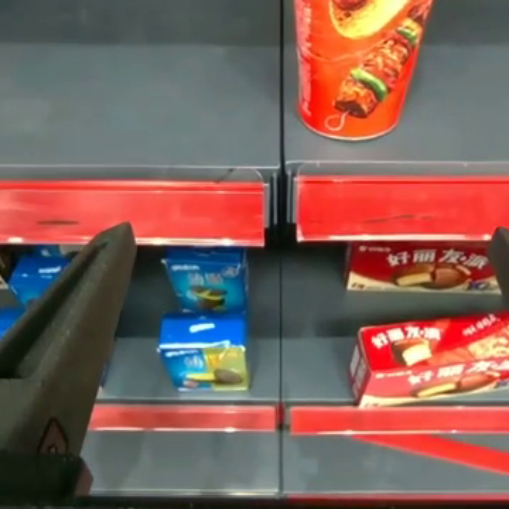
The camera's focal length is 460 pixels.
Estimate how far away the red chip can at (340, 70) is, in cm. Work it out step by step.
Physical size ≈ 6.7 cm
Edge pixels: (300, 70), (413, 70)
Apparent size = 413 − 300 = 113 px
Distance = focal length × physical size ÷ apparent size = 460 × 6.7 ÷ 113 = 27.3 cm
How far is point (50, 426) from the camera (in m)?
0.08
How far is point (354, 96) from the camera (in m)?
0.27
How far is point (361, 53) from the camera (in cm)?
25.1
